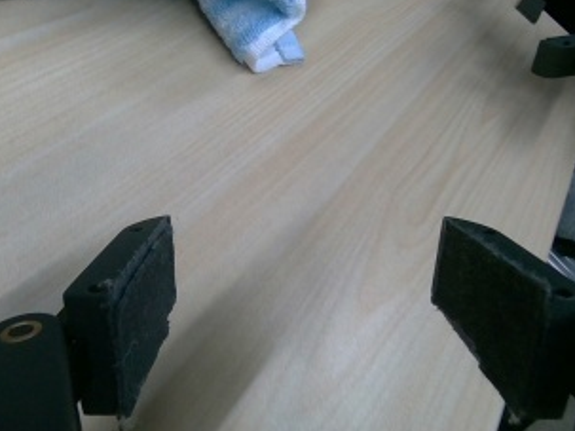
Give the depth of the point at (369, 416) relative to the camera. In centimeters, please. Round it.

14 centimeters

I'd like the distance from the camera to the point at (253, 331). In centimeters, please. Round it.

14 centimeters

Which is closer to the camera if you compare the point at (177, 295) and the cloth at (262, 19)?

The point at (177, 295)

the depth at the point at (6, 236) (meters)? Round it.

0.12 meters

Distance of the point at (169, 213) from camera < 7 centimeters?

No

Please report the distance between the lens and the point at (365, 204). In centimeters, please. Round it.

18 centimeters

